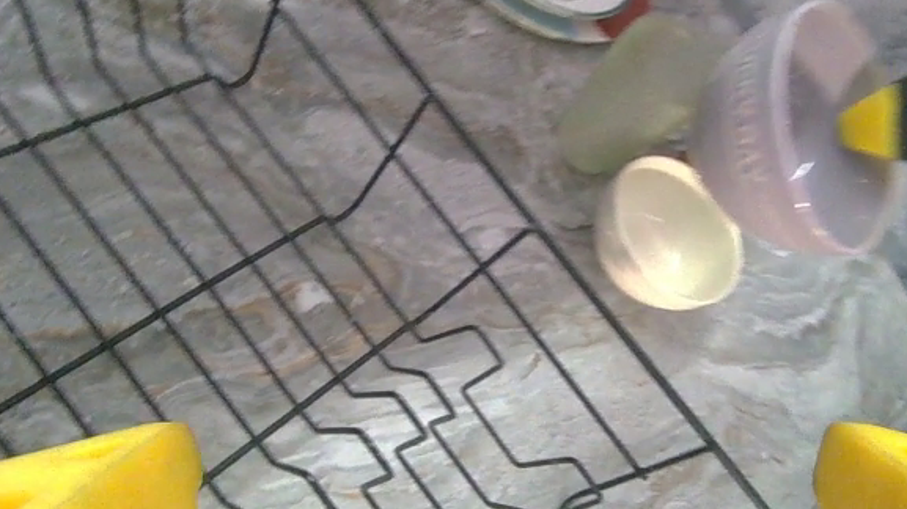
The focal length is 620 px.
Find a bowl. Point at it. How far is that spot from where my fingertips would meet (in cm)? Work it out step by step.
Where the fingertips would meet: at (506, 459), depth ≈ 9.3 cm
Bowl: at (767, 154), depth ≈ 24.3 cm
Forward = object depth − fingertip depth = 24.3 − 9.3 = 15.0 cm
Right of the fingertips ≈ 10.5 cm
Down from the fingertips ≈ -6.4 cm
Distance = √(forward² + right² + down²) = √(15.0² + 10.5² + (-6.4)²) = 19.4 cm
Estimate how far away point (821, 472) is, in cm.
9.2
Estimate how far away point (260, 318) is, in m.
0.34
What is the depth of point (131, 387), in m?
0.30
